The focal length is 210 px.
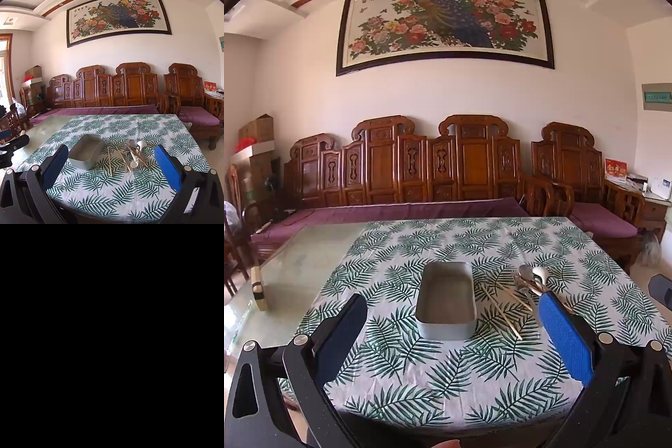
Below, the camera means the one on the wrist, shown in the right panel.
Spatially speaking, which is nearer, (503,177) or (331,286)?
(331,286)

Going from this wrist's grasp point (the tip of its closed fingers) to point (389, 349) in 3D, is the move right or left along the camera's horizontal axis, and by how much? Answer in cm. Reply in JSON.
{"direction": "left", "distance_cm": 12.3}

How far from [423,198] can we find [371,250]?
0.916m

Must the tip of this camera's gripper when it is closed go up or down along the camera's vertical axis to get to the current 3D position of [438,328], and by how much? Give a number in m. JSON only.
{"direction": "down", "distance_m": 0.155}

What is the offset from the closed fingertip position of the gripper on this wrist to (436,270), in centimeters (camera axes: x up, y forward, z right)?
(-8.4, 43.1, -3.4)

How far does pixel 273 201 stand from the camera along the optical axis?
139.1cm

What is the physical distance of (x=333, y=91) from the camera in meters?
1.380

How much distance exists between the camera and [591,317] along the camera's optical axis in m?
0.389

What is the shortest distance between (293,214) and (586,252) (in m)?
2.039

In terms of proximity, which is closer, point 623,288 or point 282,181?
point 623,288

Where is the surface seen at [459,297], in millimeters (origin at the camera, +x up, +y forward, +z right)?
(-181, 502, 26)

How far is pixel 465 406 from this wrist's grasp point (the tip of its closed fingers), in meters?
0.280

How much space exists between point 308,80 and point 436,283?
6.937 ft

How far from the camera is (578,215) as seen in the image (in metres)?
1.189

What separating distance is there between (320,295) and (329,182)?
1.383m

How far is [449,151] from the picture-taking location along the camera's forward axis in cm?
152.6

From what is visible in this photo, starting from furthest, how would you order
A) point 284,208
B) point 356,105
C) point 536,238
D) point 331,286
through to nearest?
point 284,208
point 356,105
point 536,238
point 331,286

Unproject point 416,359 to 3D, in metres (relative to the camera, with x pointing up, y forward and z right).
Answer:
(-0.257, 0.341, -0.063)

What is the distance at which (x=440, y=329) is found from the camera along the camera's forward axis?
367 millimetres

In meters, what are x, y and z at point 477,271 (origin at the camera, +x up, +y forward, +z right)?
(-0.137, 0.603, 0.087)

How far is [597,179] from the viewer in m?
1.492

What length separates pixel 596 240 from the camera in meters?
1.016

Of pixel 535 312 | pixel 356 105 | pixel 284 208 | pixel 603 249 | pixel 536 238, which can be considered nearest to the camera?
pixel 535 312

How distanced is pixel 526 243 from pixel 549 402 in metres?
0.566

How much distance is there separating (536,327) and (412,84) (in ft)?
5.668

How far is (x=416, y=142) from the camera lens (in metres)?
1.518

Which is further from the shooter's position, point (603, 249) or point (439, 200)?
point (439, 200)
